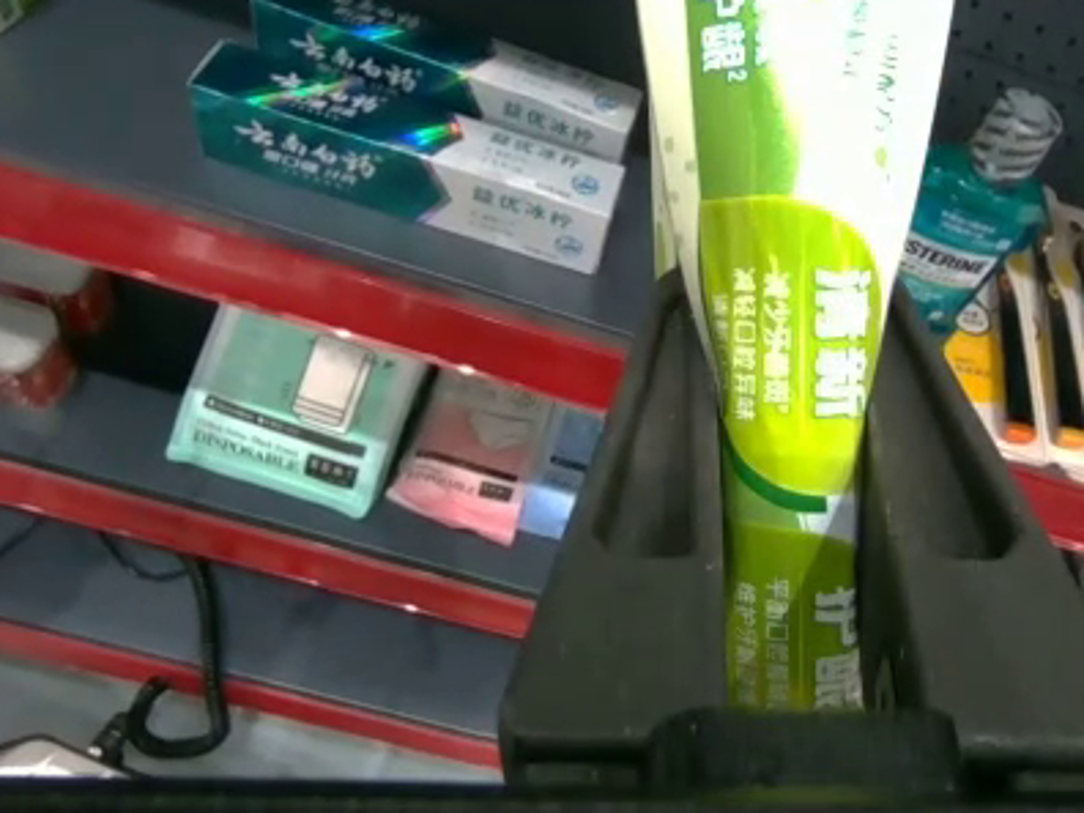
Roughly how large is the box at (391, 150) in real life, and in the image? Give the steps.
Real span ≈ 21.3 cm
Endpoints: (191, 89), (609, 218)
Span in pixels = √((609 − 191)² + (218 − 89)²) = 437 px
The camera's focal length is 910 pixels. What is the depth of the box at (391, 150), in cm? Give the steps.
Depth = focal length × real span ÷ span in pixels = 910 × 21.3 ÷ 437 = 44.4 cm
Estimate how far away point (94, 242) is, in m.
0.465
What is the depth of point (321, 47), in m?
0.500
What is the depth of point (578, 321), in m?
0.477
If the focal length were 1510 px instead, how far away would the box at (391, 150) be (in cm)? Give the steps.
Depth = focal length × real span ÷ span in pixels = 1510 × 21.3 ÷ 437 = 73.6 cm
